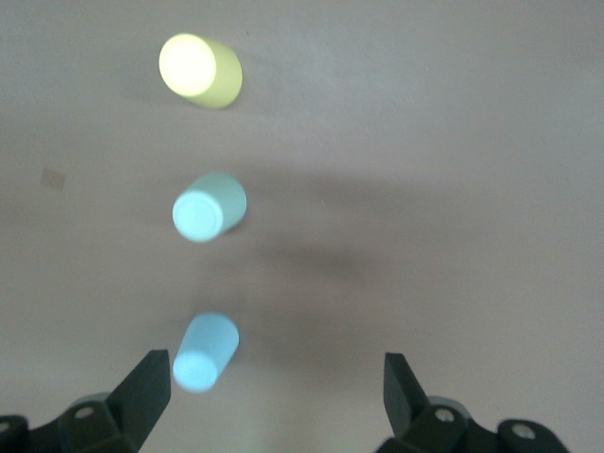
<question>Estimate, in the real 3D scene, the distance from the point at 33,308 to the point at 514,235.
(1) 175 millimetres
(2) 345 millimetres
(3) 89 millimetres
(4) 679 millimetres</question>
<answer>4</answer>
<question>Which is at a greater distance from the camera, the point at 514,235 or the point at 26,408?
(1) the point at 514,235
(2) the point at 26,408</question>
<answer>2</answer>
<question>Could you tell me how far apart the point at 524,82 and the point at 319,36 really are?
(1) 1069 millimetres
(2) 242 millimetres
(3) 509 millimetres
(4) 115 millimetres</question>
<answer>2</answer>
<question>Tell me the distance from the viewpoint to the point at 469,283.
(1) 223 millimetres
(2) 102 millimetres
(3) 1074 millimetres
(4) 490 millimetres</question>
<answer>4</answer>
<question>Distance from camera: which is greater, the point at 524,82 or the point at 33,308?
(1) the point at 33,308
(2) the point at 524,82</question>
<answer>1</answer>
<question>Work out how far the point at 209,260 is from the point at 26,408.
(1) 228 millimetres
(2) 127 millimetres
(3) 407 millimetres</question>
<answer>3</answer>
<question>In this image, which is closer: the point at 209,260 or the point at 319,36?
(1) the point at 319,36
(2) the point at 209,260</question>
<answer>1</answer>
